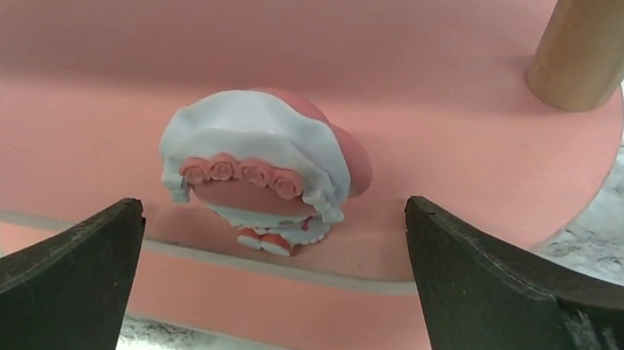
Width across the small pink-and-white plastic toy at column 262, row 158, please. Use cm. 5.0 centimetres
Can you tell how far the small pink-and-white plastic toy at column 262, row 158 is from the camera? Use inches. 4.2 inches
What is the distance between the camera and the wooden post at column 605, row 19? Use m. 0.137 metres
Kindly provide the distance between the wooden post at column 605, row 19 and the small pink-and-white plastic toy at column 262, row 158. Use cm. 11.4 centimetres
